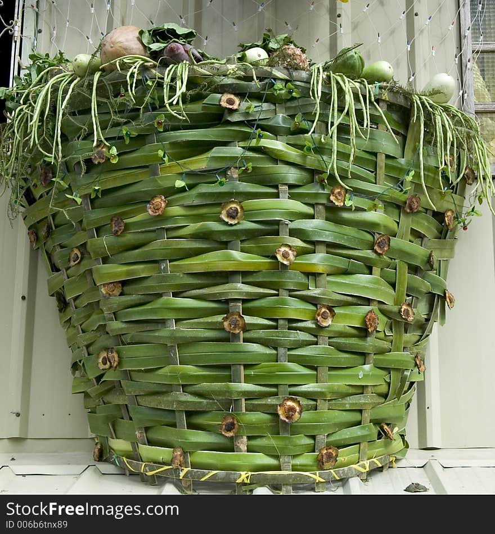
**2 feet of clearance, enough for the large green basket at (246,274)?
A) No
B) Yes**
A) No

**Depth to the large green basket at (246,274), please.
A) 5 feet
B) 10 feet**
B) 10 feet

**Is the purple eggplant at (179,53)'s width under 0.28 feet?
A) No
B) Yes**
B) Yes

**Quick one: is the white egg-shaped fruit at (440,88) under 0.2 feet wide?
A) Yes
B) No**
B) No

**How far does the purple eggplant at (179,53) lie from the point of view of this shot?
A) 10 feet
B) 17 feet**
A) 10 feet

